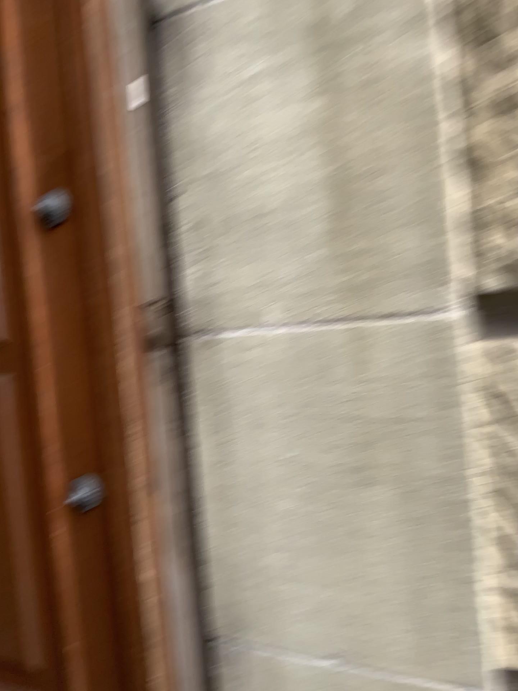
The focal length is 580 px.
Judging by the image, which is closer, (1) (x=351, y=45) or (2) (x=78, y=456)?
(1) (x=351, y=45)

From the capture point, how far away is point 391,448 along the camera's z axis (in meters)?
0.80

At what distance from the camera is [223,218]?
2.96ft

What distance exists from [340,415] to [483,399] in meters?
0.20

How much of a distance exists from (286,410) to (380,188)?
347 mm

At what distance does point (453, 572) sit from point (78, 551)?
0.67 metres

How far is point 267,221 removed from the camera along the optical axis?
2.85ft

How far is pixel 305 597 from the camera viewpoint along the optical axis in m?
0.88

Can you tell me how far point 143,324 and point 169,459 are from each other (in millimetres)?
246

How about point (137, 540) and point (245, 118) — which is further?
point (137, 540)

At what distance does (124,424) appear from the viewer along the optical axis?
979mm

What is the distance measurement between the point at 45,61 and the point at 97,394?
0.60m

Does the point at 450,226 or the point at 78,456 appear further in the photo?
the point at 78,456

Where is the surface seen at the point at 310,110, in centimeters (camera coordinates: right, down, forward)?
(7, -34, 82)

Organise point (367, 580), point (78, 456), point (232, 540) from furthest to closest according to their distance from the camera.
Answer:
point (78, 456), point (232, 540), point (367, 580)

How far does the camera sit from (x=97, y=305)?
1001 millimetres

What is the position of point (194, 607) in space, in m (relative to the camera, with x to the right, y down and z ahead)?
(-0.12, 0.48, 1.06)

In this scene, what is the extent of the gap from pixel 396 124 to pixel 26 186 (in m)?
0.67

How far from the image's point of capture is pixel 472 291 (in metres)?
0.75

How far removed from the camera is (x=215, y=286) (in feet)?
3.01

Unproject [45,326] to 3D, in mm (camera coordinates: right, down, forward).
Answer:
(-391, -34, 1061)

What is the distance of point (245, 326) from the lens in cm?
90

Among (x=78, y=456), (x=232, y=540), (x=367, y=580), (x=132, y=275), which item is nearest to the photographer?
(x=367, y=580)
